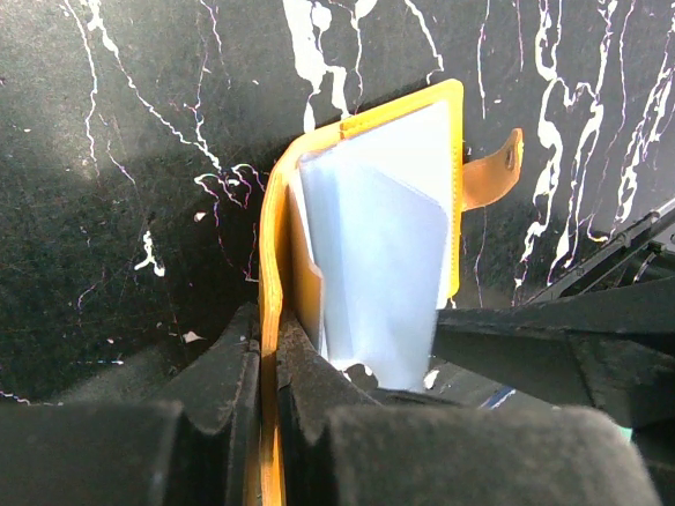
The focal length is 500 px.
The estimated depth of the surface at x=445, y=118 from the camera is 0.201m.
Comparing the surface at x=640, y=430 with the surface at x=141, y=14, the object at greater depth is the surface at x=640, y=430.
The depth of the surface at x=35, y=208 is 0.120m.
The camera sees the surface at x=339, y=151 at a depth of 0.170m.
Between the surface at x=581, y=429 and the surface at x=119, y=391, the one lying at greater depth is the surface at x=119, y=391.
